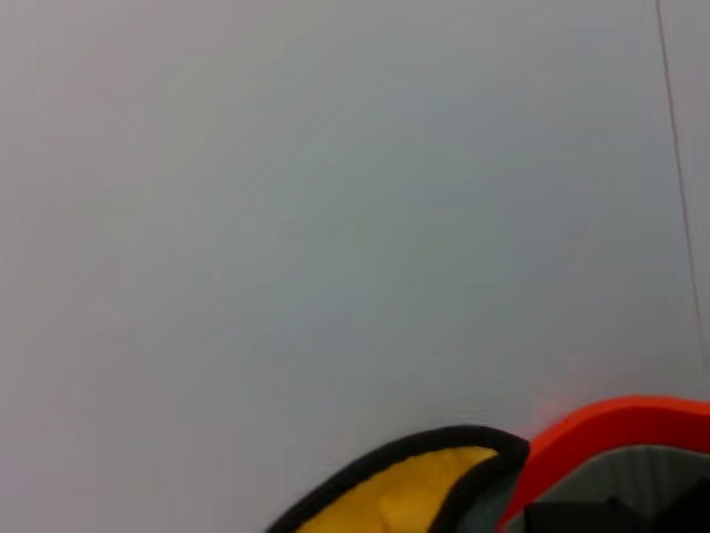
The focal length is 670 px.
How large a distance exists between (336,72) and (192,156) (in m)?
0.07

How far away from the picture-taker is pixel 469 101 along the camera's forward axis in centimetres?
29.9

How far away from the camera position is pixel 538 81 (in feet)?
1.03

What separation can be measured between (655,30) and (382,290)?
0.20m

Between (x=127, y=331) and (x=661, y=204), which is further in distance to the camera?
(x=661, y=204)

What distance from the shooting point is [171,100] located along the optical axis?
249 millimetres

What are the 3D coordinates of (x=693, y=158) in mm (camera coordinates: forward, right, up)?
(356, 181, 58)

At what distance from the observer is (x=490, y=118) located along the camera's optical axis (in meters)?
0.30

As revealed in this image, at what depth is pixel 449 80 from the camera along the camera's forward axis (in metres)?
0.29

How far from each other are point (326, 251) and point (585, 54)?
6.36 inches

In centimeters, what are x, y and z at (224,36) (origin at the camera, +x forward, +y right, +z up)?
(25.5, -4.6, 8.8)

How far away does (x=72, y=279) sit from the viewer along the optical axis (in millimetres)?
239

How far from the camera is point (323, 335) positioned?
0.909 ft

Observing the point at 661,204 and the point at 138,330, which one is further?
the point at 661,204

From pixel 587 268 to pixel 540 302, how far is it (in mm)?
32

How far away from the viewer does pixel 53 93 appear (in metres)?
0.23

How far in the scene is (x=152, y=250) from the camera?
24.9 cm

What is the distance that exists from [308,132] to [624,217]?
0.557 ft

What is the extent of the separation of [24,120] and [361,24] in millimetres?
133

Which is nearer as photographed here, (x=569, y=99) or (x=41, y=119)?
(x=41, y=119)

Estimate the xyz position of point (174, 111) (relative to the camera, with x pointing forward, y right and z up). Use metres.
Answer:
(0.250, -0.063, 0.058)
